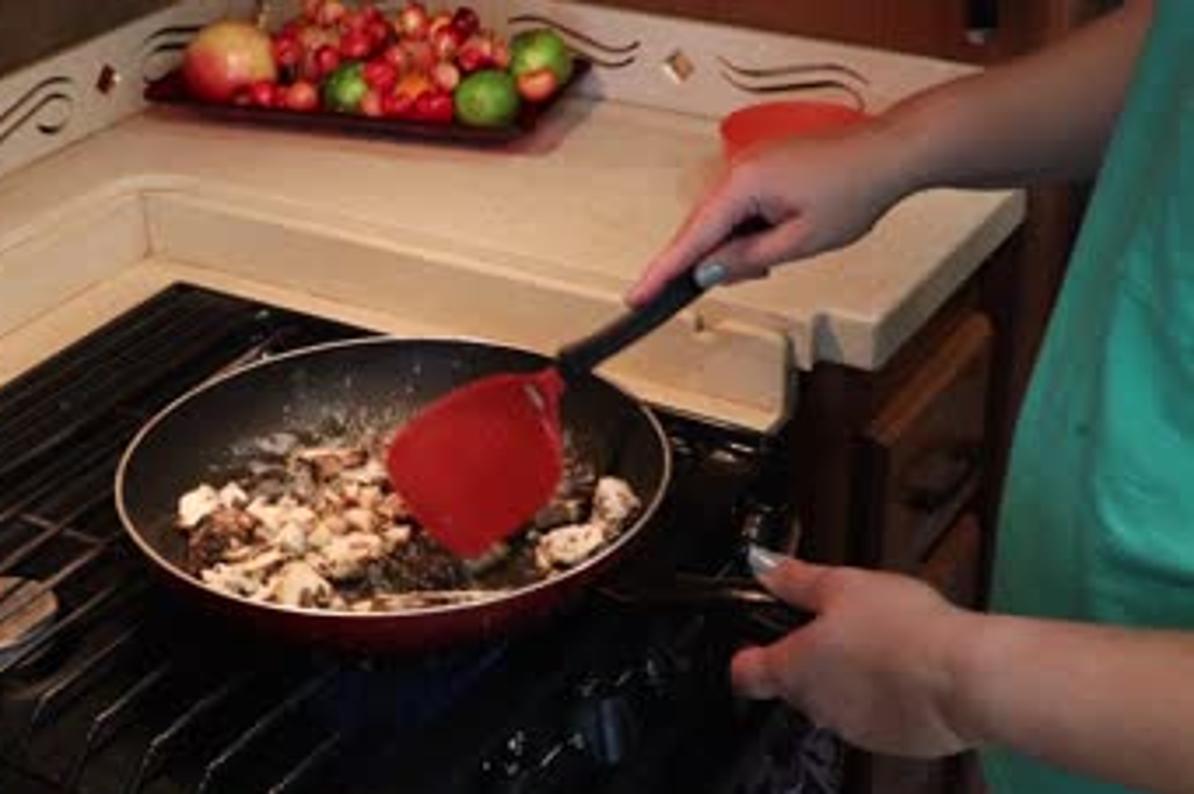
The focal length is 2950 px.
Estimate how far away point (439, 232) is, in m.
1.76
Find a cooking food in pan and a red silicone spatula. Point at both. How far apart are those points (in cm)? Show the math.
Cooking food in pan: pixel (376, 400), depth ~ 164.7 cm
Red silicone spatula: pixel (505, 435), depth ~ 154.7 cm
Gap across the image ~ 7.1 cm
Depth gap = 164.7 - 154.7 = 10.0 cm
Straight-line distance = sqrt(gap across the image**2 + depth gap**2) = sqrt(7.1**2 + 10.0**2) = 12.3 cm
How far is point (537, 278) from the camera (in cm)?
170.8
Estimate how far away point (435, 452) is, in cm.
154.0
